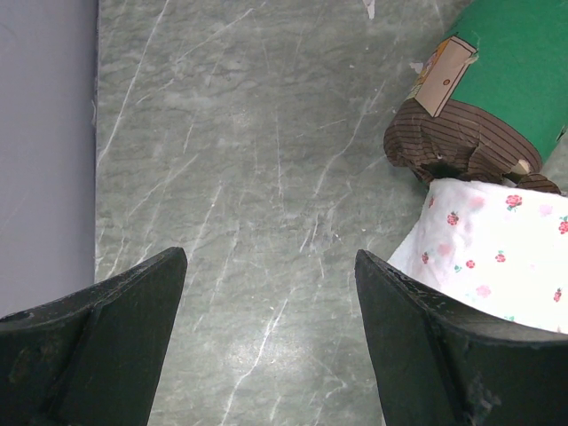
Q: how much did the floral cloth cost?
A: i can't tell the price of the cloth from a photo.
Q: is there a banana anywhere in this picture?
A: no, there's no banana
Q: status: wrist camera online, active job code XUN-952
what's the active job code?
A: the active job code is XUN-952.
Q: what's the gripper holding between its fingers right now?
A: nothing, the gap is empty
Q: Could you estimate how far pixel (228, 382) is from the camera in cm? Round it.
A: 35 cm
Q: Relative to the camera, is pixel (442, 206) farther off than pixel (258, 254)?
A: No
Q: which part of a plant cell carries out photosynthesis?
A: the chloroplast
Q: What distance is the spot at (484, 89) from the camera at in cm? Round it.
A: 24 cm
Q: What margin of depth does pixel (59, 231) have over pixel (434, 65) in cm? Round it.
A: 7 cm
